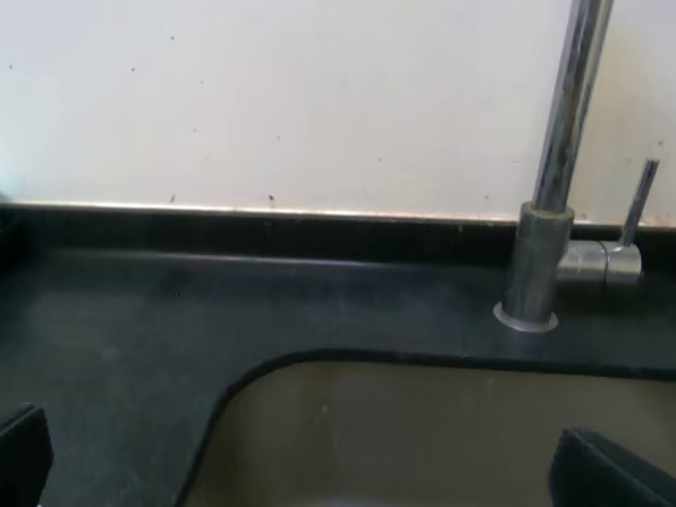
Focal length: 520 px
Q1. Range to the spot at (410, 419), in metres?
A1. 0.377 m.

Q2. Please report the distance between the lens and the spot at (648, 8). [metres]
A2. 0.416 m.

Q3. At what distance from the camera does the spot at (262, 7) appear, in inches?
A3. 16.8 in.

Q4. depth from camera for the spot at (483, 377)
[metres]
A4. 0.373 m.

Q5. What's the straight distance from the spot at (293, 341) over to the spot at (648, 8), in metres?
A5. 0.372 m.

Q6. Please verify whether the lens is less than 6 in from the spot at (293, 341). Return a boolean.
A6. False

